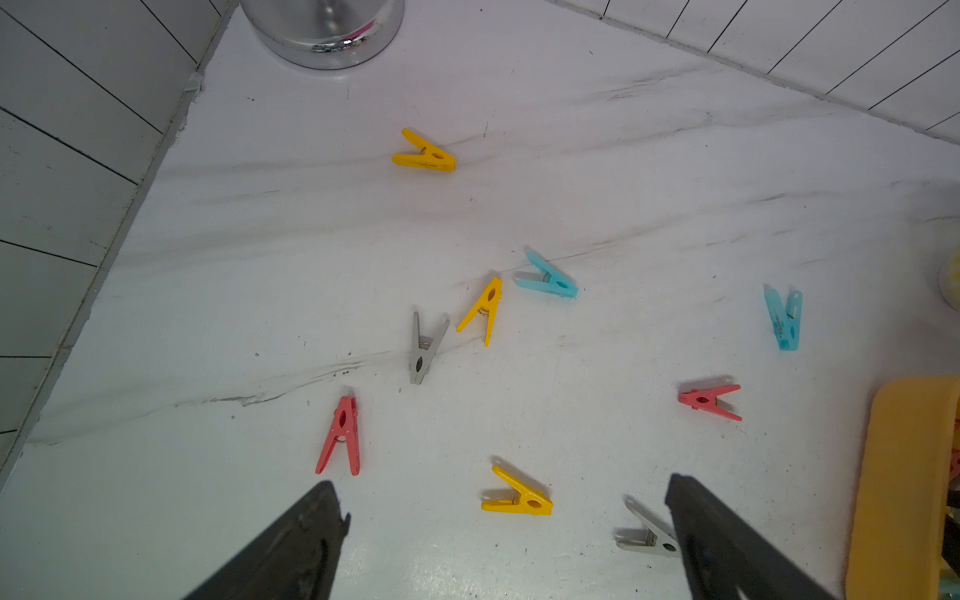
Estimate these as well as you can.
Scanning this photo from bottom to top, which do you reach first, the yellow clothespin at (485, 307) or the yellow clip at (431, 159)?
the yellow clothespin
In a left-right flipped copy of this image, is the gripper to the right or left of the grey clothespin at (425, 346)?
left
